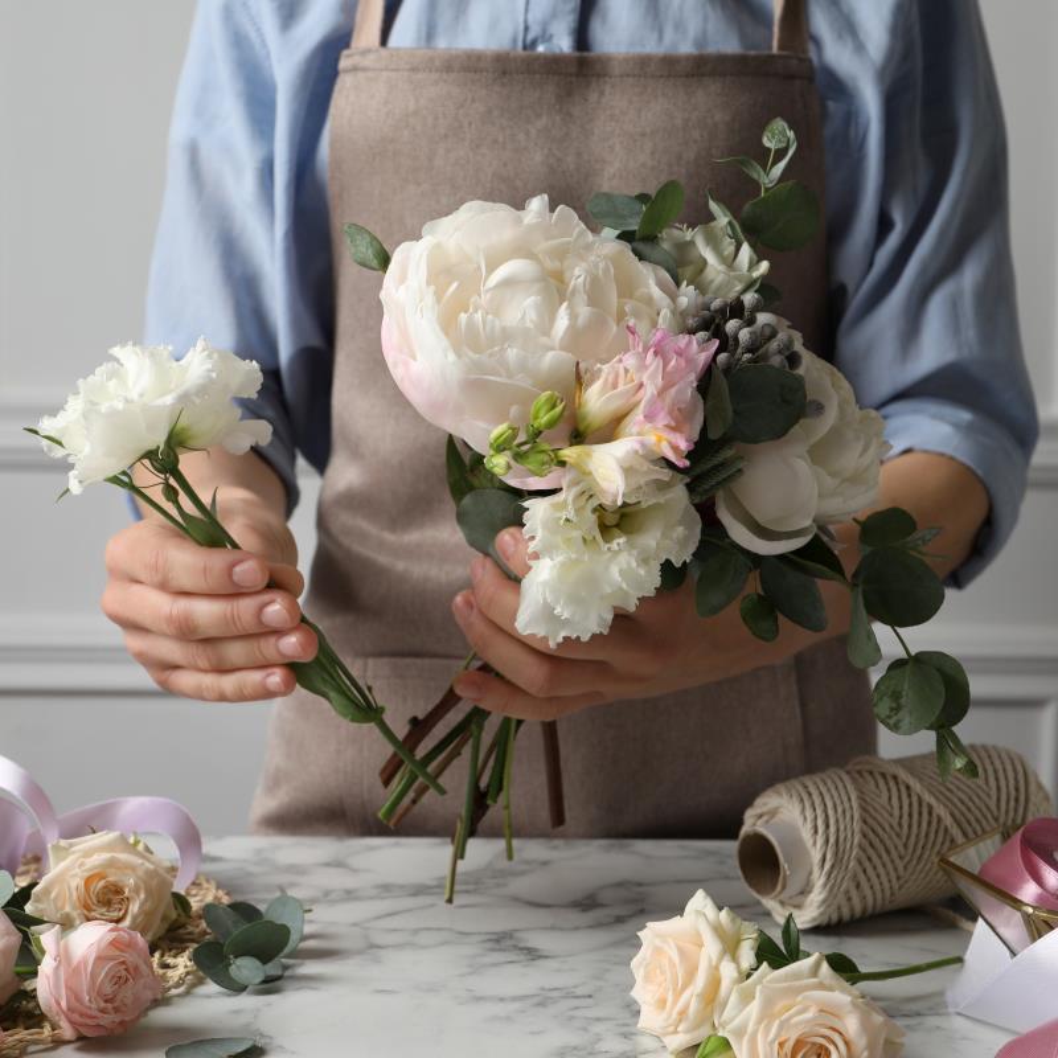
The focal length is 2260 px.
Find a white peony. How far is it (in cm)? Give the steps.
Pixel: (511, 312)
Opposite edges: (384, 352), (661, 270)
Size in pixels = √((661 − 384)² + (352 − 270)²) = 289 px
Real size ≈ 11.3 cm
Depth = focal length × real size / size in pixels = 2260 × 11.3 / 289 = 88.4 cm
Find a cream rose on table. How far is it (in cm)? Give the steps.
Pixel: (106, 885)
Opposite edges: (42, 878), (172, 892)
Size in pixels = √((172 − 42)² + (892 − 878)²) = 131 px
Real size ≈ 5.7 cm
Depth = focal length × real size / size in pixels = 2260 × 5.7 / 131 = 98.3 cm
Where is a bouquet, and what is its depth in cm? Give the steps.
Pixel: (652, 435)
Opposite edges: (451, 218), (970, 774)
Size in pixels = √((970 − 451)² + (774 − 218)²) = 761 px
Real size ≈ 29.9 cm
Depth = focal length × real size / size in pixels = 2260 × 29.9 / 761 = 88.8 cm
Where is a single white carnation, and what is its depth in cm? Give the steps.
Pixel: (152, 410)
Opposite edges: (44, 442), (261, 381)
Size in pixels = √((261 − 44)² + (442 − 381)²) = 225 px
Real size ≈ 9.3 cm
Depth = focal length × real size / size in pixels = 2260 × 9.3 / 225 = 93.4 cm
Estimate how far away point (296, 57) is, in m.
1.294
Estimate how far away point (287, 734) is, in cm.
130.9
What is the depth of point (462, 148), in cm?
126.1
